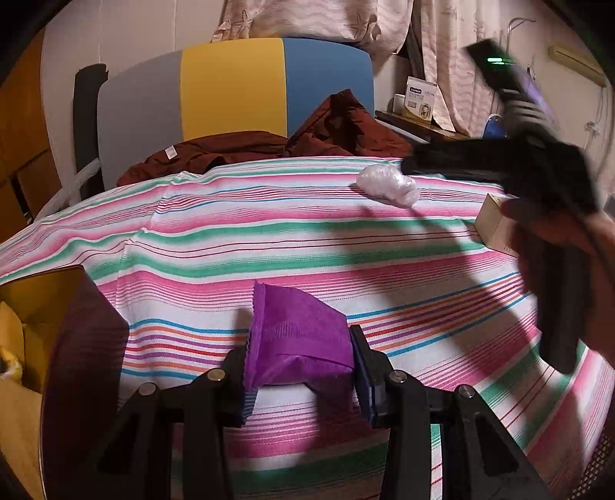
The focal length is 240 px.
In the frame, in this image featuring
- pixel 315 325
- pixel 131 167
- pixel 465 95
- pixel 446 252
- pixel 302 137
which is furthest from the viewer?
pixel 465 95

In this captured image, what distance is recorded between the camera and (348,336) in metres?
0.103

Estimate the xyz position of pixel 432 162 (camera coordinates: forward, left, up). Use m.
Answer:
(0.114, -0.075, 0.062)

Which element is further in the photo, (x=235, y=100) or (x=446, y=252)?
(x=235, y=100)

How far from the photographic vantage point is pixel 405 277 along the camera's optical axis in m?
0.168

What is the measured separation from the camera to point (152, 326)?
0.117 metres

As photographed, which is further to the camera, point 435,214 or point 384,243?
point 435,214

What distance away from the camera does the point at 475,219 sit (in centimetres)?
24.2

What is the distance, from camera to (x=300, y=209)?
0.739ft

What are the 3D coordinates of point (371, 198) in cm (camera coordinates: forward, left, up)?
(25.8, -7.6, 8.2)

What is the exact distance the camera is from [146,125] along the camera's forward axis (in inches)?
22.51

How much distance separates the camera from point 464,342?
4.93 inches

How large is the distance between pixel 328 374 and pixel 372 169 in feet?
0.780

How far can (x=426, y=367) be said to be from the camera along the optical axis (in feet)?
0.371

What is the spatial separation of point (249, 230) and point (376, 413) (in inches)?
6.64

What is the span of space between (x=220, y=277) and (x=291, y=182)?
167mm

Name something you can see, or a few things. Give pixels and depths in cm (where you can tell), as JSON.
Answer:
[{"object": "striped cloth", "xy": [269, 239], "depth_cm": 18.7}, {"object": "open yellow box", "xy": [35, 346]}, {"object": "purple fabric pouch", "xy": [300, 331], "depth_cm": 8.9}]

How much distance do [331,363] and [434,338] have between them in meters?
0.085
